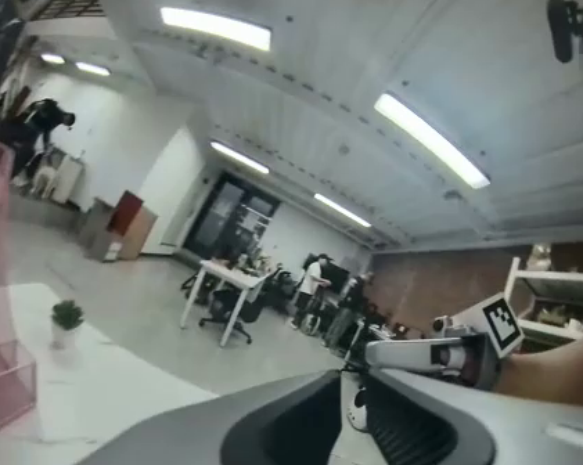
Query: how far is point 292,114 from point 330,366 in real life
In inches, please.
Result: Approximately 142.3 inches.
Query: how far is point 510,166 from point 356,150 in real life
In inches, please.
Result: Approximately 74.1 inches.
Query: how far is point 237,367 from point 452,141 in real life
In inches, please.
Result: Approximately 109.3 inches.
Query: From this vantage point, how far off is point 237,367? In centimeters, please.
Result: Approximately 179.1 centimeters.
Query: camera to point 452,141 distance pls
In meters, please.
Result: Approximately 1.331 meters.
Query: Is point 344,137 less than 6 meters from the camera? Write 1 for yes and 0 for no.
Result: 1
